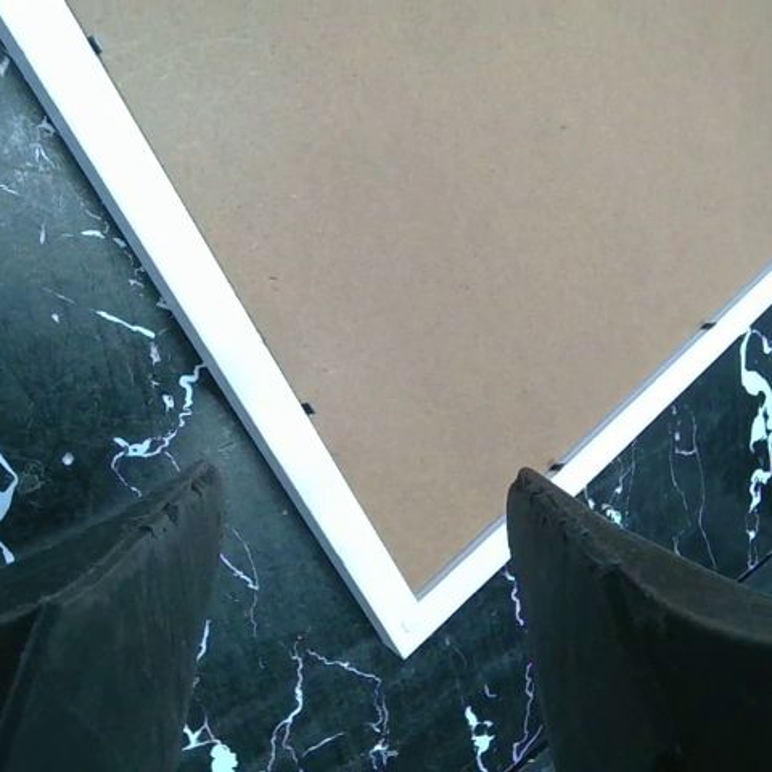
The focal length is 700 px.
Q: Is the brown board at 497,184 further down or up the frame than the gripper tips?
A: up
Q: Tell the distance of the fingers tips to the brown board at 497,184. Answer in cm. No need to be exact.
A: 14
